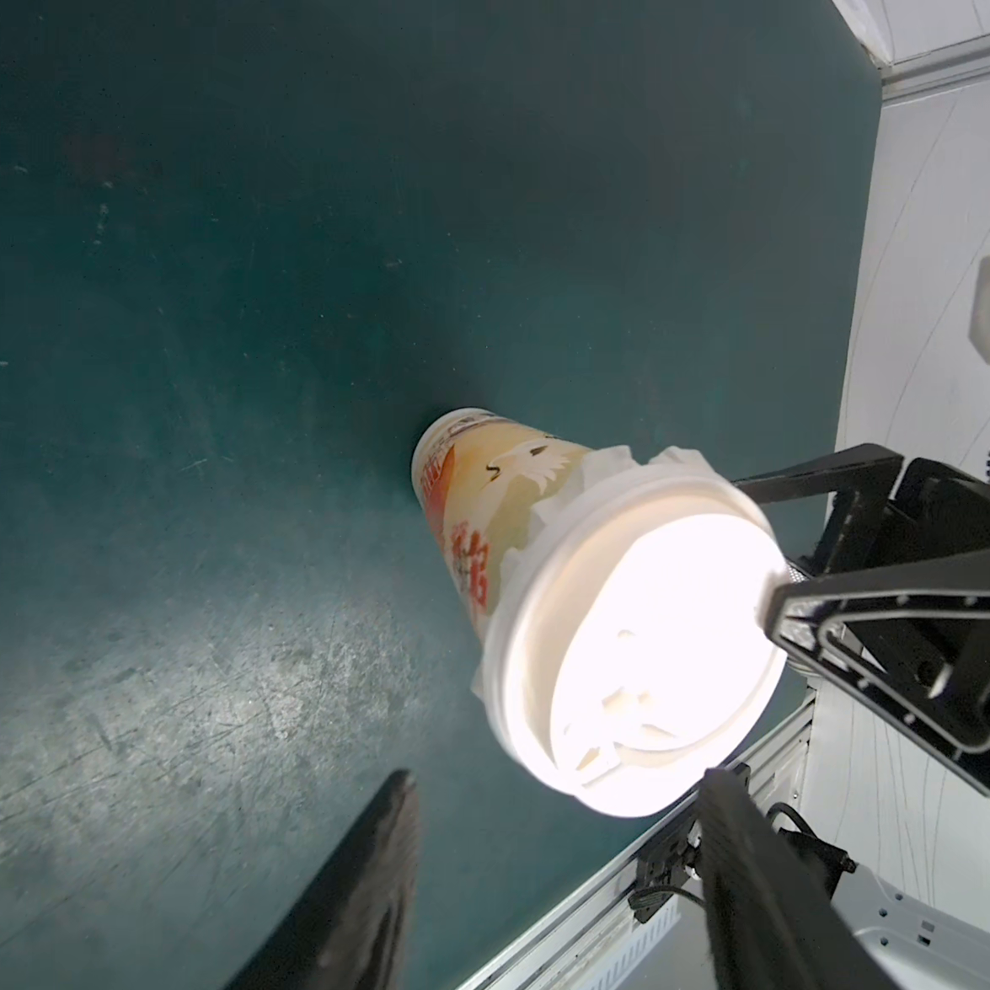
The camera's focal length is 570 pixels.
- Should the TCP slide left or right to align with the white lid?
= right
- Along the approach direction, how far must the gripper still advance to reach the white lid in cm?
= 4.4
